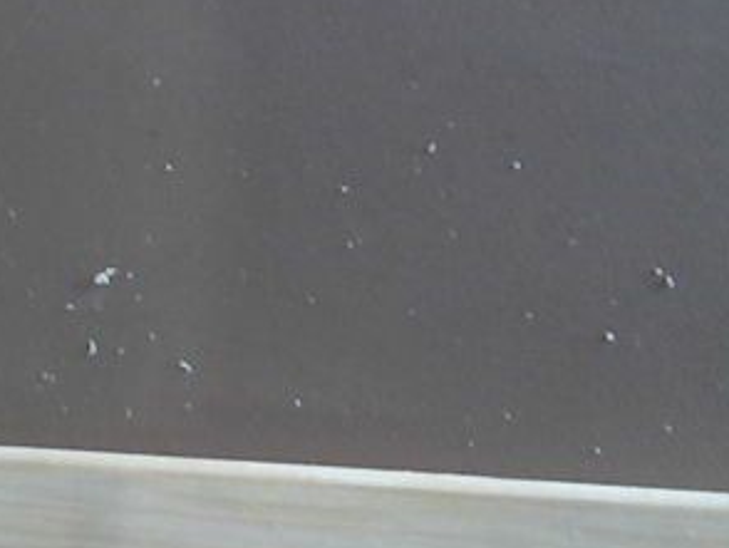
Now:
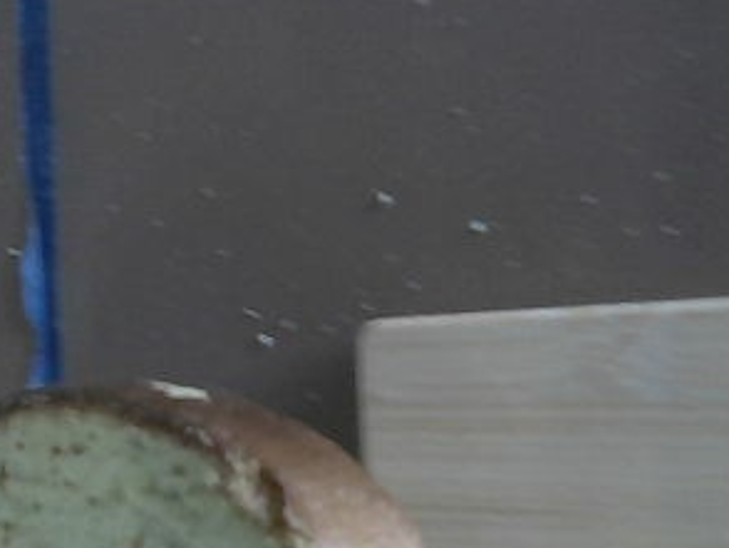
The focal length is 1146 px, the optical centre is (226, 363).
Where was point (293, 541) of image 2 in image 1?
moved
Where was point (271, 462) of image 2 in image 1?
moved
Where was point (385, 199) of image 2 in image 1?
out of view
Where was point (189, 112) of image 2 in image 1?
out of view
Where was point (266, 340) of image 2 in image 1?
out of view
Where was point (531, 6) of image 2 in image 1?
out of view
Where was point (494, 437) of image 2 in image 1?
out of view
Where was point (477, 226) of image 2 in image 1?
out of view
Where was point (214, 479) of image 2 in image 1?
moved
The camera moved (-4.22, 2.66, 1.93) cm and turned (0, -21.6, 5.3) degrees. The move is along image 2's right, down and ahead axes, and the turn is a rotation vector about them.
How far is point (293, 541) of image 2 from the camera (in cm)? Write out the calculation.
Same point in image 1: it moved, so can't triangulate
Depth ≈ 13.6 cm
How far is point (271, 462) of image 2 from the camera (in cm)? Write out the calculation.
Same point in image 1: it moved, so can't triangulate
Depth ≈ 14.3 cm
